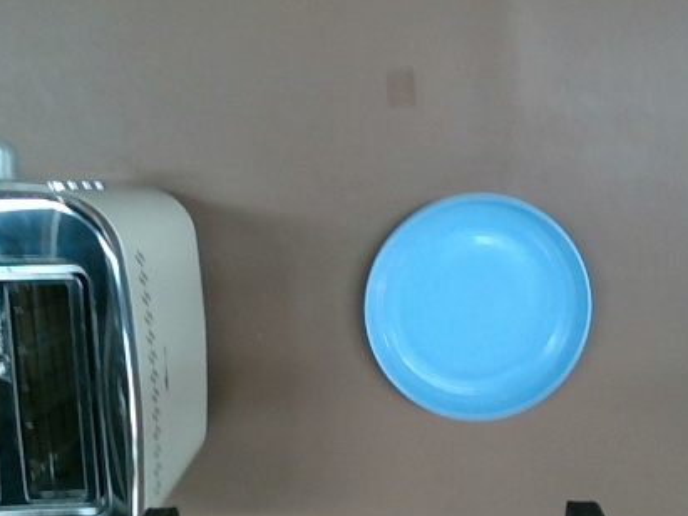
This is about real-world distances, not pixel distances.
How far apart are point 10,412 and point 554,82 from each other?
478 mm

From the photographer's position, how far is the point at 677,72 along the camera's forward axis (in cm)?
54.4

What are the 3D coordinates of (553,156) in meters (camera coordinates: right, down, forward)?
(0.185, -0.090, 0.559)

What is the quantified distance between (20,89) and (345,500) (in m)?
0.456

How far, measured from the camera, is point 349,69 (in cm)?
55.9

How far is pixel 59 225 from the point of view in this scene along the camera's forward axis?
403 millimetres

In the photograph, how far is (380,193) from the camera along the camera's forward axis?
0.570 metres

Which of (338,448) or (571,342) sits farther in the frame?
(338,448)

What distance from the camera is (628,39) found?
0.543 m

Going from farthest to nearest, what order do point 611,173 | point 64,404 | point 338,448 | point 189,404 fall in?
point 338,448 → point 611,173 → point 189,404 → point 64,404

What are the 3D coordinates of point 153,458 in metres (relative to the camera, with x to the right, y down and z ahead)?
(-0.126, 0.134, 0.446)

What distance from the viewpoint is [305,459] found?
60.3 cm

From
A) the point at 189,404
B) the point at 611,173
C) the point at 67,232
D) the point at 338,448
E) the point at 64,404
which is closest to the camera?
the point at 67,232

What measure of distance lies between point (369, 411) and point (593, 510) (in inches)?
18.40

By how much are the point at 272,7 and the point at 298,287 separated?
0.238 m

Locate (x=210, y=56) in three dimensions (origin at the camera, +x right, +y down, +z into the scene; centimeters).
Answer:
(-11.1, -16.9, 56.4)

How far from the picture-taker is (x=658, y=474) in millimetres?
588

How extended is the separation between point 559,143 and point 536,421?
0.841 feet

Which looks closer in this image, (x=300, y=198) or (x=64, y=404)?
(x=64, y=404)

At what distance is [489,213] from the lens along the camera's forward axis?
555 millimetres

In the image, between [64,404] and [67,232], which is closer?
[67,232]

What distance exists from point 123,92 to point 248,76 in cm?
10.6

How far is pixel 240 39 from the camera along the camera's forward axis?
0.561 metres
